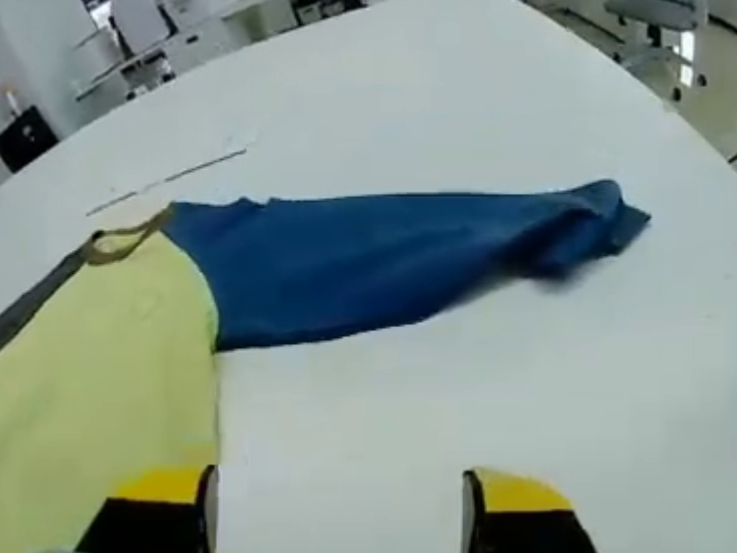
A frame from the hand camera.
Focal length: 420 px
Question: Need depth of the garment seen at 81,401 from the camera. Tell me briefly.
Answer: Close to 26.1 centimetres.

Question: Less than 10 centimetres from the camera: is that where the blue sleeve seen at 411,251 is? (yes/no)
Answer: No

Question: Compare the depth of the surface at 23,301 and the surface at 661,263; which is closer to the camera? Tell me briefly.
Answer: Pretty sure it's the surface at 661,263.

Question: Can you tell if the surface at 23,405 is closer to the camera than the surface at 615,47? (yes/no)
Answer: Yes

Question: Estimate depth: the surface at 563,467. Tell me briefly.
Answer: Its depth is about 16.3 centimetres.

